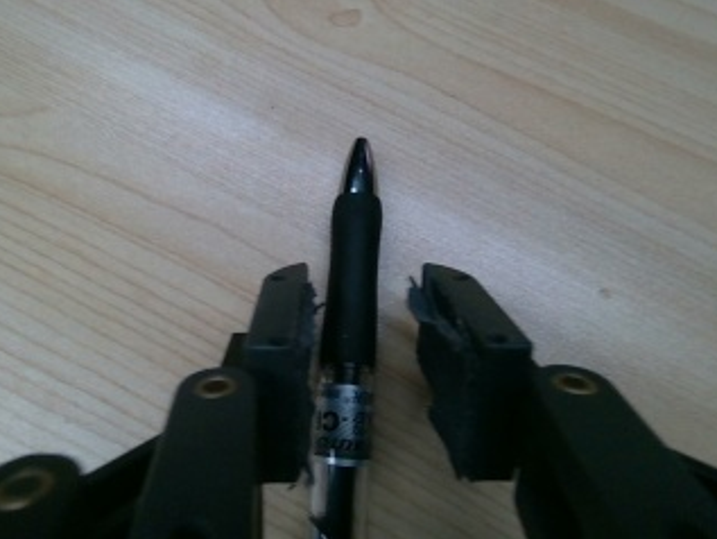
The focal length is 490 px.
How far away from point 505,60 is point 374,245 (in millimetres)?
77

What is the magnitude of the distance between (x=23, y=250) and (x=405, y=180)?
0.311ft

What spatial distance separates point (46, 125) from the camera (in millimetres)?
122

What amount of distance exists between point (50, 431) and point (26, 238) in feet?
0.152

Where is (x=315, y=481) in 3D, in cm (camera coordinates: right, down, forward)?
(-0.7, 3.6, 8.2)

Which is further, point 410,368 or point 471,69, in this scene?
point 471,69

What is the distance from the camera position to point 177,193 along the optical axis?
4.69 inches

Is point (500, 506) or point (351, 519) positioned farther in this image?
point (500, 506)

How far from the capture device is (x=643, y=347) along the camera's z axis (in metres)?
0.117

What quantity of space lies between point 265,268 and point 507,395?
0.213 ft

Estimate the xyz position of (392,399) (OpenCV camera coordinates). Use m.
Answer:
(0.007, 0.029, 0.109)

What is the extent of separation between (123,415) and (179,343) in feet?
0.064

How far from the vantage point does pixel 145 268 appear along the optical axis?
4.46 inches

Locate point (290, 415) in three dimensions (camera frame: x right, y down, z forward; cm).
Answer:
(-1.0, 2.0, 6.9)

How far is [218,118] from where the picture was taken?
0.126 m

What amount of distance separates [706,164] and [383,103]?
0.084 m

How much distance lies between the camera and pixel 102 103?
0.410ft

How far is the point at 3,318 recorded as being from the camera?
0.352ft

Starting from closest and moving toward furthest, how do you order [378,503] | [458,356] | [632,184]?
[458,356] → [378,503] → [632,184]

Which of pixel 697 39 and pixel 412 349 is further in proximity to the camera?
pixel 697 39

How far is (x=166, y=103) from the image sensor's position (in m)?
0.126

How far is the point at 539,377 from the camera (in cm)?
6.9

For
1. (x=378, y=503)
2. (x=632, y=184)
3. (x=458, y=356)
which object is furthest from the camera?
(x=632, y=184)
